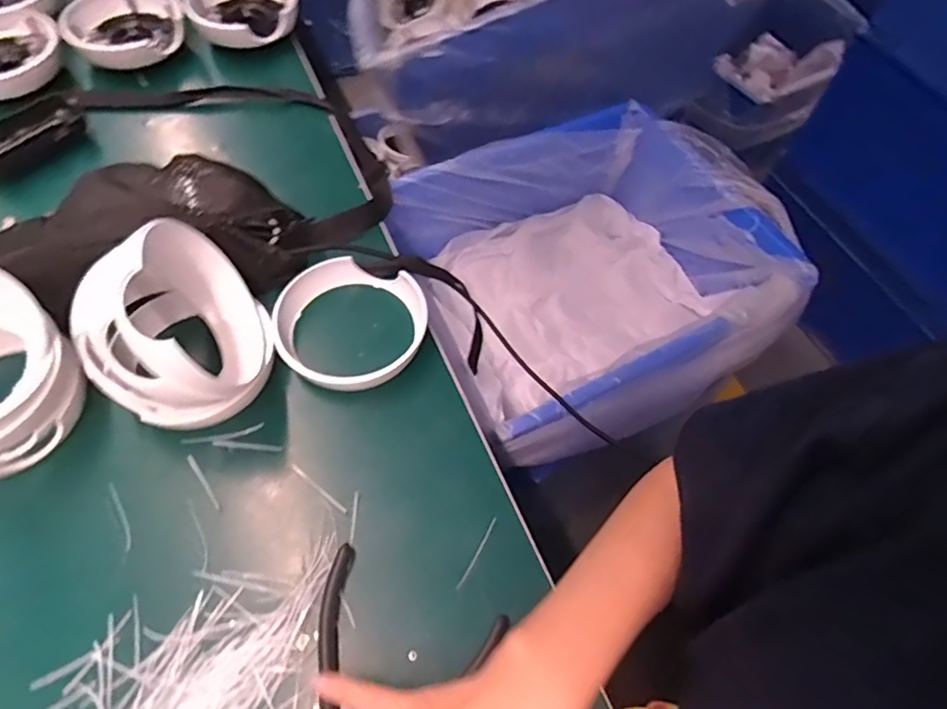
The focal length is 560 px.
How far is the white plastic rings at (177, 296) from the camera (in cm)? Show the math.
Endpoints: (108, 252), (235, 415)
True size ≈ 14.1 cm
Size in pixels = √((235 − 108)² + (415 − 252)²) = 207 px
Depth = focal length × true size / size in pixels = 560 × 14.1 / 207 = 38.1 cm
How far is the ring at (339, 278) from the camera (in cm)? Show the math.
Endpoints: (271, 323), (428, 323)
True size ≈ 12.5 cm
Size in pixels = 428 − 271 = 157 px
Depth = focal length × true size / size in pixels = 560 × 12.5 / 157 = 44.6 cm
